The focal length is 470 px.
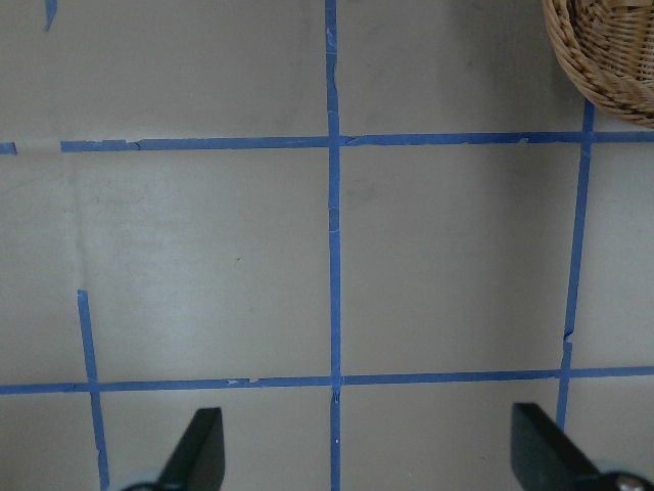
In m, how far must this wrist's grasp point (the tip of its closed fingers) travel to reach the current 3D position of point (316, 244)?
0.298

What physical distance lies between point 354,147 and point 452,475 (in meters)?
0.362

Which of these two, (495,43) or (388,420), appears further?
(388,420)

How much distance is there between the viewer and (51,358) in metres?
0.468

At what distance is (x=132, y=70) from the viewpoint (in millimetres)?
414

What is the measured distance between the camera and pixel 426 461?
1.657ft

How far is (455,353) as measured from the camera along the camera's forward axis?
479 mm

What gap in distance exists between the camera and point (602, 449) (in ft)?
1.668

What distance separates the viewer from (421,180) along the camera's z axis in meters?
0.441

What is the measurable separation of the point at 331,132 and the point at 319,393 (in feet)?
0.850

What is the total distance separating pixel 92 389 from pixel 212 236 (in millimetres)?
201

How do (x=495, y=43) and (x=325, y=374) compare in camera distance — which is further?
(x=325, y=374)

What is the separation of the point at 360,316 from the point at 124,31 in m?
0.334

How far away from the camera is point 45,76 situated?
41.5cm

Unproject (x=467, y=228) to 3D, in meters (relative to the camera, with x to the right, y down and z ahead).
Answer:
(0.133, -0.018, 0.452)

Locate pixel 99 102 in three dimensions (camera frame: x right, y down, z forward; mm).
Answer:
(-203, -128, 420)

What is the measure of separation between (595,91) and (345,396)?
35.3 centimetres

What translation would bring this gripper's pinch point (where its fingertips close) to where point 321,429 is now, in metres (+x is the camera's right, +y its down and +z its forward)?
(-0.019, 0.131, 0.333)

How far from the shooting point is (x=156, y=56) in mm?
412

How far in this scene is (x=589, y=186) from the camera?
0.446 meters

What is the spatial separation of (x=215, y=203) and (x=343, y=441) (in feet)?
0.914

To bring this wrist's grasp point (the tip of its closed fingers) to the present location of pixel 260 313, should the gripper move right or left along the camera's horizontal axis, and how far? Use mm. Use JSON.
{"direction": "left", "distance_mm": 79}

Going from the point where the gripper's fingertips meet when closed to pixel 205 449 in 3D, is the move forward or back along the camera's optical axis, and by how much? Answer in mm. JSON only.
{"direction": "back", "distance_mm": 34}

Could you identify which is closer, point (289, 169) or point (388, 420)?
point (289, 169)

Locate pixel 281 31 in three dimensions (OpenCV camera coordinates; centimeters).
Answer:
(-4.0, -18.7, 41.0)
